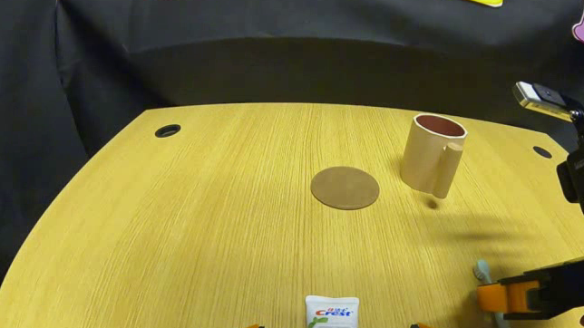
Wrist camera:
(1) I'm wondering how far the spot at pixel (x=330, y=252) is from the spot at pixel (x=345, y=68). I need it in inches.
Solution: roughly 16.7 in
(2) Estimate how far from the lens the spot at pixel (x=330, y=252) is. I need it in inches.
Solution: roughly 10.3 in
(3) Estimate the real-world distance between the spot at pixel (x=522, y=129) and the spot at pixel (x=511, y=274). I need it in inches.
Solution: roughly 21.1 in
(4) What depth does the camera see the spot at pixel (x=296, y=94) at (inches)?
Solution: roughly 22.8 in
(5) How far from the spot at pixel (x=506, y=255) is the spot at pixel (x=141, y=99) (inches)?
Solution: roughly 29.8 in
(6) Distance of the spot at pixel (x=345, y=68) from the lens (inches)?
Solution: roughly 21.2 in
